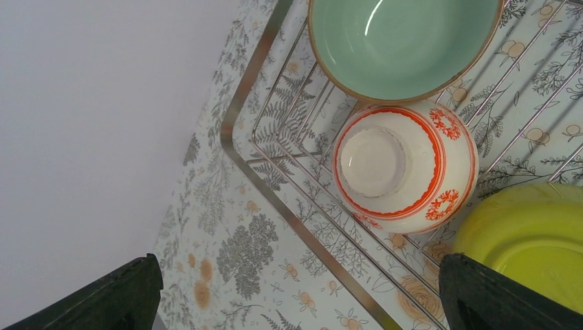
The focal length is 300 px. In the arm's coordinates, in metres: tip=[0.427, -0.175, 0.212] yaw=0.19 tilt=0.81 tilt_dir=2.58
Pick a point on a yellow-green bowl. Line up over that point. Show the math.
Yellow-green bowl: at (521, 230)
Going straight down, the gripper lands at: (425, 225)
Gap right in the image ≈ 0.055 m
Gap up in the image ≈ 0.003 m
Image right, in the arm's axes = (cos(yaw), sin(yaw)) = (cos(0.19), sin(0.19)) = (0.982, 0.189)
Image up, in the arm's axes = (-sin(yaw), cos(yaw)) = (-0.189, 0.982)
Move = gap right × image right + gap up × image up = 0.055 × (0.982, 0.189) + 0.003 × (-0.189, 0.982) = (0.053, 0.013) m
New position = tip + move = (0.427, -0.175) + (0.053, 0.013) = (0.480, -0.162) m
Length of the move = √(0.053² + 0.013²) = 0.055 m
Lined up before moving (within 0.02 m)? 0.055 ≥ 0.02, so no
